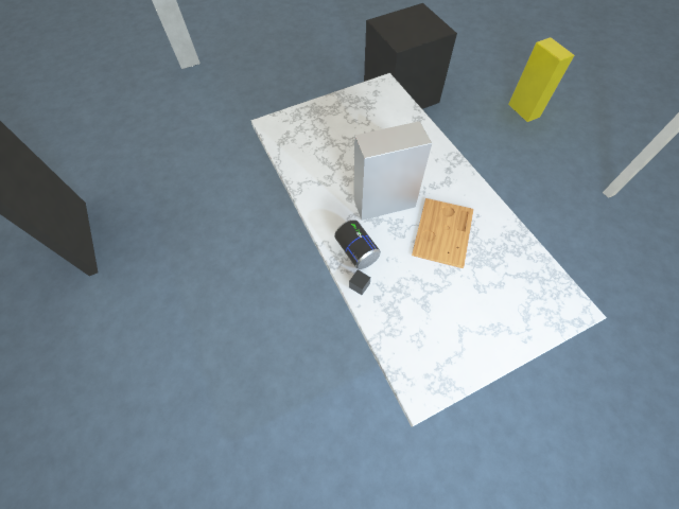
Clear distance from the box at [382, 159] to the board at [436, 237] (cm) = 2
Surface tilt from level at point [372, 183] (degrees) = 90
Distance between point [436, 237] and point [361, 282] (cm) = 25
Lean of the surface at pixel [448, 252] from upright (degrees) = 90
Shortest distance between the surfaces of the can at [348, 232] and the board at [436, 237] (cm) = 9
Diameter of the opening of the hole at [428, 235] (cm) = 3
